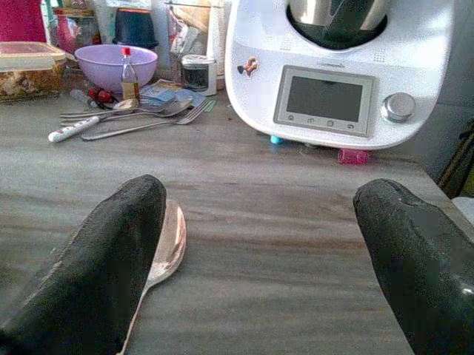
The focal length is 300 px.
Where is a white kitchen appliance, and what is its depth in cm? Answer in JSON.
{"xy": [366, 95], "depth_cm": 37.4}
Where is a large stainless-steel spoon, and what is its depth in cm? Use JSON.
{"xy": [172, 243], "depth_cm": 20.4}
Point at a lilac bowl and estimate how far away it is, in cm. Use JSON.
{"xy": [99, 64], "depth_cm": 47.5}
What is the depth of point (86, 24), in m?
0.602
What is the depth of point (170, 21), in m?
0.579
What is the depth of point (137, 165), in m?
0.324
